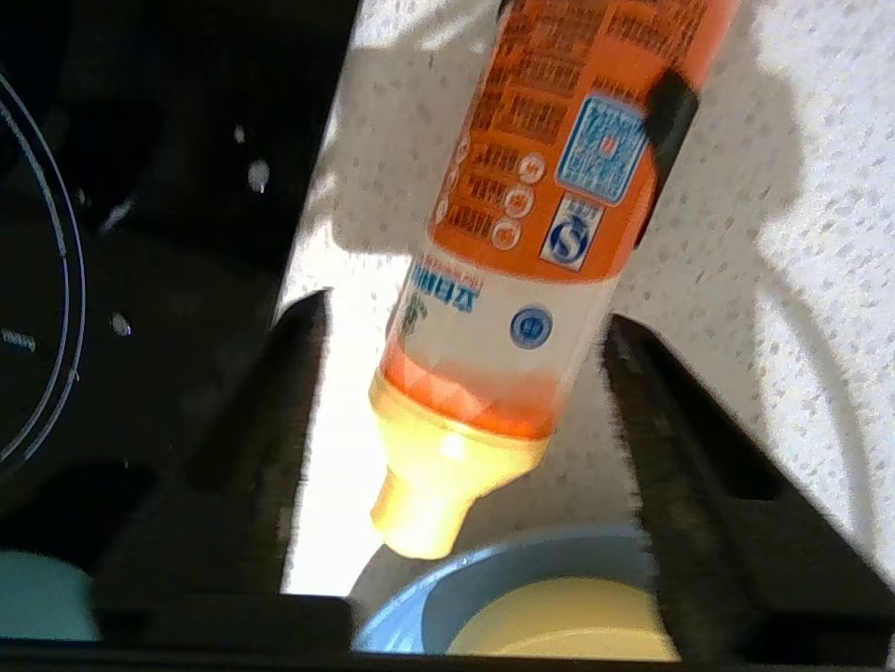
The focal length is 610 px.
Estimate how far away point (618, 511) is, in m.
0.200
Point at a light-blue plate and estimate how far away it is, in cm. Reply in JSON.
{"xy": [406, 608], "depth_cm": 20.1}
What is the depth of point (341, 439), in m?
0.197
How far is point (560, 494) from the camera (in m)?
0.197
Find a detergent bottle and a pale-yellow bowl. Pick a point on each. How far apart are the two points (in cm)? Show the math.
Detergent bottle: at (532, 214), depth ≈ 13.1 cm
Pale-yellow bowl: at (556, 636), depth ≈ 17.4 cm
Offset in the image plane ≈ 11.3 cm
Depth offset = 17.4 − 13.1 = 4.3 cm
Straight-line distance = √(offset in the image plane² + depth offset²) = √(11.3² + 4.3²) = 12.1 cm
